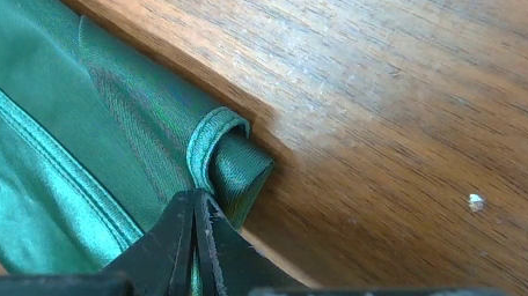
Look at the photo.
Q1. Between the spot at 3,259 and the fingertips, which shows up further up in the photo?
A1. The fingertips are further up in the photo.

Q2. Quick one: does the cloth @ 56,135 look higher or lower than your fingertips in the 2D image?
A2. In the 2D image, the cloth @ 56,135 appears higher than the fingertips.

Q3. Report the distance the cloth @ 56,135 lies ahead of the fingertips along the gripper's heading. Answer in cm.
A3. Roughly 4.7 cm.

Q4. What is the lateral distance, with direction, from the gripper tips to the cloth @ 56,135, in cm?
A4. Approximately 6.1 cm to the left.

